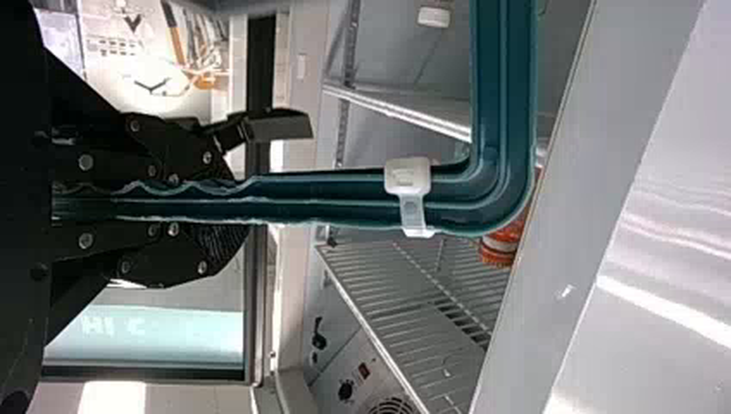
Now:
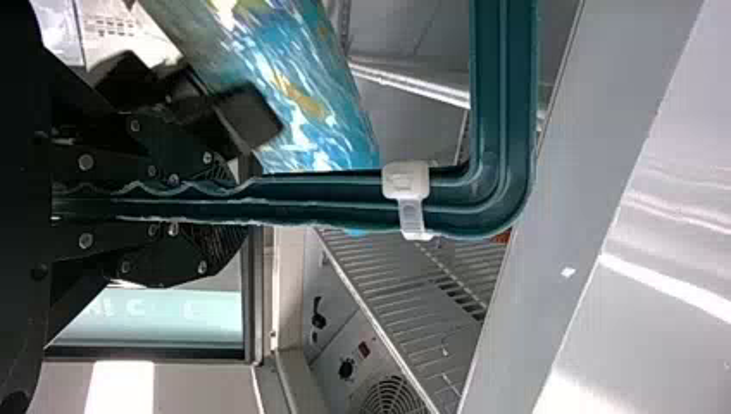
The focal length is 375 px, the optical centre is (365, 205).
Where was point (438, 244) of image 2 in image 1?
[438, 264]
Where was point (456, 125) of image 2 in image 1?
[456, 149]
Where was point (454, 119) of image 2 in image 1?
[454, 144]
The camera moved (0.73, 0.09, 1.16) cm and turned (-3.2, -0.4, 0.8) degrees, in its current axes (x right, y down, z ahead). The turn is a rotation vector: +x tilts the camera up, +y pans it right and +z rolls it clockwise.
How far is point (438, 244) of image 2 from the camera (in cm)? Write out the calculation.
In image 1: (438, 264)
Lens distortion: small
Corrected for the turn = (438, 264) rotated by (3.2, 0.4, -0.8) degrees = (441, 242)
Disparity in x = 441 - 438 = 3 px, too small to triangulate
Estimated depth ~ 57.4 cm
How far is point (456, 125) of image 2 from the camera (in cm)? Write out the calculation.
In image 1: (456, 149)
Lens distortion: small
Corrected for the turn = (456, 149) rotated by (3.2, 0.4, -0.8) degrees = (459, 126)
Disparity in x = 459 - 456 = 3 px, too small to triangulate
Estimated depth ~ 60.7 cm
